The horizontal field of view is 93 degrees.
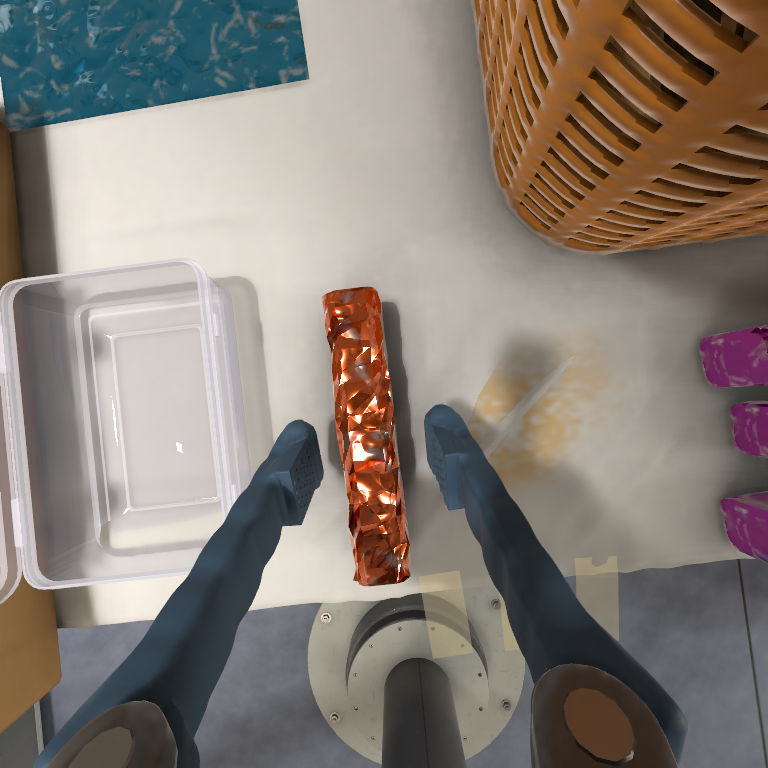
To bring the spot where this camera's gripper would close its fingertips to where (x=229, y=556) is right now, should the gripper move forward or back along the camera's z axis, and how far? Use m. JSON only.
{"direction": "back", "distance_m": 0.074}

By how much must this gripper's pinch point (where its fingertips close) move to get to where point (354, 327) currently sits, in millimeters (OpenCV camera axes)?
(-9, -56, 1)

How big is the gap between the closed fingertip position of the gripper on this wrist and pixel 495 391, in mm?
85

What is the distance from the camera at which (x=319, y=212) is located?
0.721 ft

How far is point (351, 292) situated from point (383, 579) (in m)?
0.139

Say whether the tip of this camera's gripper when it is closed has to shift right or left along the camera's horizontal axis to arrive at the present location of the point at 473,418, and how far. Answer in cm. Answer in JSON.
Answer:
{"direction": "right", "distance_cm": 5.8}

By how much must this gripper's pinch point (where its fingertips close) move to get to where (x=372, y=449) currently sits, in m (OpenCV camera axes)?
(0.000, 0.002, 0.000)

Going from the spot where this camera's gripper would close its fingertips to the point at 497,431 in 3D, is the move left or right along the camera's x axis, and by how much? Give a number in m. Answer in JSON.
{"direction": "right", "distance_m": 0.071}

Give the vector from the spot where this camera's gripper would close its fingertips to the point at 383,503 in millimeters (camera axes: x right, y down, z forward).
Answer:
(5, 28, 0)

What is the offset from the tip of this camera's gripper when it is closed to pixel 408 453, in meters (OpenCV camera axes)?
(0.020, 0.011, 0.038)

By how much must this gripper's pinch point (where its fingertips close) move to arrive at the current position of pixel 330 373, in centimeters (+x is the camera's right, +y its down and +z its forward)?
(-2.7, -3.5, 4.4)

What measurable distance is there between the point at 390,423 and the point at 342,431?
2.4 centimetres

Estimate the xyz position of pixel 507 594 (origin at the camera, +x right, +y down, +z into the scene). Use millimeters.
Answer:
(31, 53, 91)

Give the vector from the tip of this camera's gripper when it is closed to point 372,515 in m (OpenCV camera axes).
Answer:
(0.000, 0.033, -0.001)

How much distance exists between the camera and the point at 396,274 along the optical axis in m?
0.216

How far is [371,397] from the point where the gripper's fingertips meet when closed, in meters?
0.023

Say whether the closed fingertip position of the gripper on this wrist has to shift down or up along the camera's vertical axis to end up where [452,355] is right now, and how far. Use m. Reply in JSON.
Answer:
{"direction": "up", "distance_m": 0.046}

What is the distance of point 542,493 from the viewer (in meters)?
0.213

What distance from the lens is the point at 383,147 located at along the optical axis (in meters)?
0.219

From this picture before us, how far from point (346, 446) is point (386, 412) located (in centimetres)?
2.5
